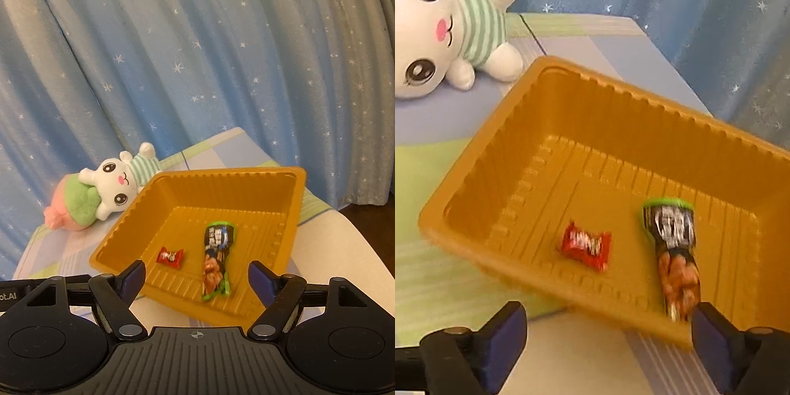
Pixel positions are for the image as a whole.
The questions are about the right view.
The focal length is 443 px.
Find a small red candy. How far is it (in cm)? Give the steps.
Location: (584, 245)
Edges: (561, 239), (609, 254)
Size in pixels = sqrt((609 - 561)**2 + (254 - 239)**2) = 50 px
Actual size ~ 3.7 cm
Distance from the camera = focal length * actual size / size in pixels = 443 * 3.7 / 50 = 32.8 cm
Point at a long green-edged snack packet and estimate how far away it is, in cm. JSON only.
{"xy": [674, 254], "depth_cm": 32.4}
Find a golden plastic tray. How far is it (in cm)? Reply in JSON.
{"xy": [562, 106], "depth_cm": 38.6}
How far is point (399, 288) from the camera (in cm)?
27.1
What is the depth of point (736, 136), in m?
0.37
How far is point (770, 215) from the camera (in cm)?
39.8
